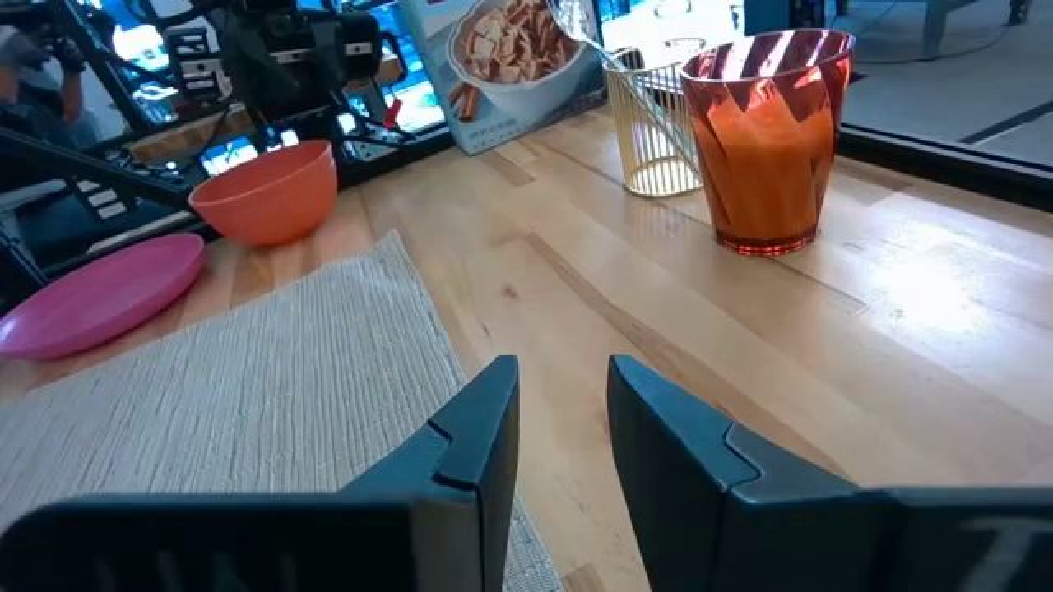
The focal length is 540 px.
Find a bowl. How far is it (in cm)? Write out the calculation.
Pixel: (265, 203)
Edge pixels: (206, 221), (336, 178)
Size in pixels = sqrt((336 - 206)^2 + (221 - 178)^2) = 137 px
Actual size ≈ 13.0 cm
Distance from the camera = focal length * actual size / size in pixels = 540 * 13.0 / 137 = 51.2 cm
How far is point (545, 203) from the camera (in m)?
0.491
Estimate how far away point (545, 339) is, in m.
0.331
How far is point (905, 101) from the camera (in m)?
2.067
